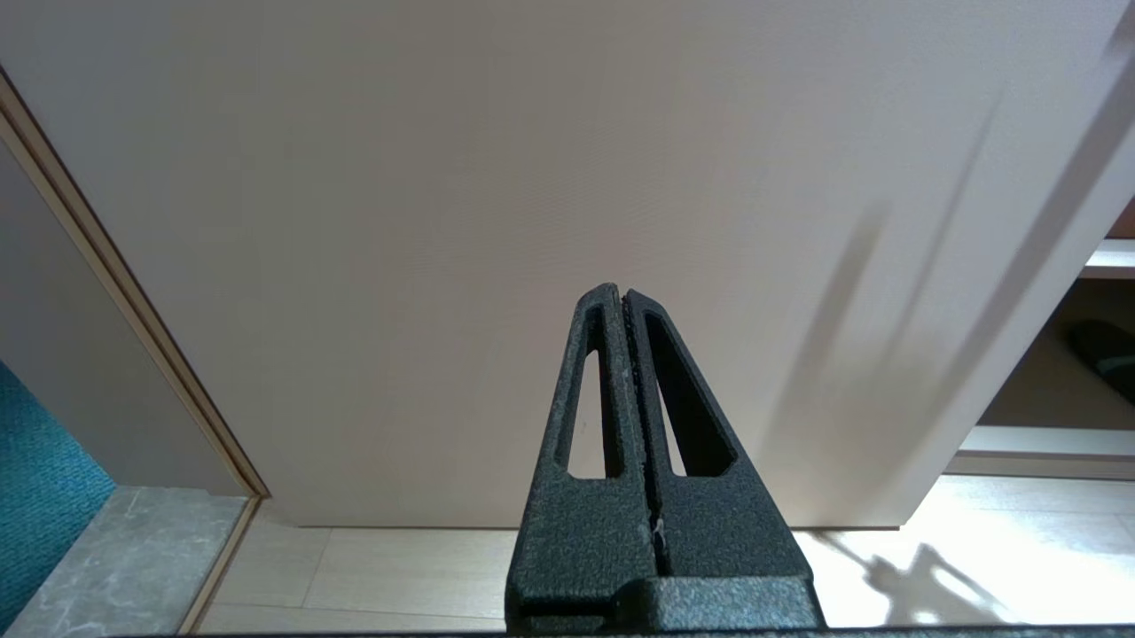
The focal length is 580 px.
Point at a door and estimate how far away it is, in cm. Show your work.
Pixel: (443, 222)
Opposite edges: (129, 264), (1083, 264)
Size in the image = 1083 − 129 = 954 px
Physical size ≈ 94.6 cm
Distance = focal length × physical size / size in the image = 580 × 94.6 / 954 = 57.5 cm
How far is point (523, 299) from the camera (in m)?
0.604
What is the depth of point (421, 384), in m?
0.696
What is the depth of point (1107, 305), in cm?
112.5
